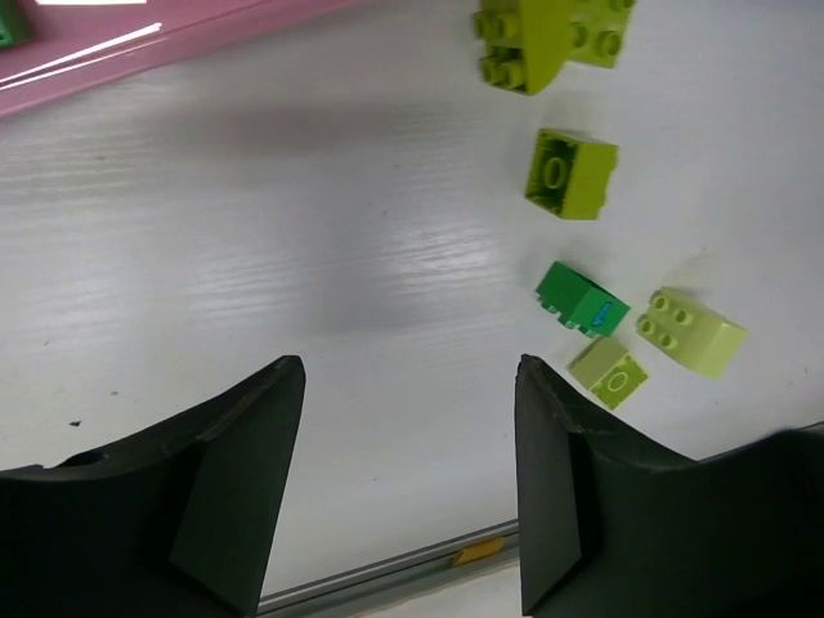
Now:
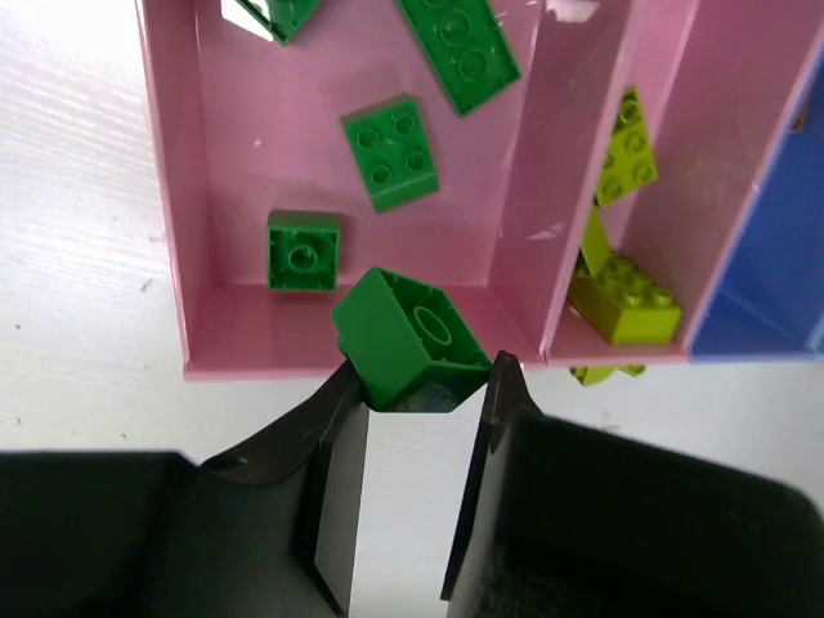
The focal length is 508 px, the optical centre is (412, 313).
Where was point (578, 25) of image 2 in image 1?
out of view
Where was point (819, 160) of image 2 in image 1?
out of view
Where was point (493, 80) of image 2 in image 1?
out of view
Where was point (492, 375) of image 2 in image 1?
on the gripper
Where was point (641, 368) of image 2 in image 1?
[615, 44]
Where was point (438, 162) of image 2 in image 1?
out of view
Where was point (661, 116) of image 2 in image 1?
out of view
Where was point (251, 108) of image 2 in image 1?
out of view
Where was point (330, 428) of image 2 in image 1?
on the gripper
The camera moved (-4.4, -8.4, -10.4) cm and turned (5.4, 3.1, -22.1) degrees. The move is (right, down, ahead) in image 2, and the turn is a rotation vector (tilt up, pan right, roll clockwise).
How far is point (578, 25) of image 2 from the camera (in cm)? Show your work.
Match in image 1: out of view, so can't triangulate
Estimated depth ≈ 19.3 cm
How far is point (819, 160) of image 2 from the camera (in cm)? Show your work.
Match in image 1: out of view, so can't triangulate
Estimated depth ≈ 24.8 cm
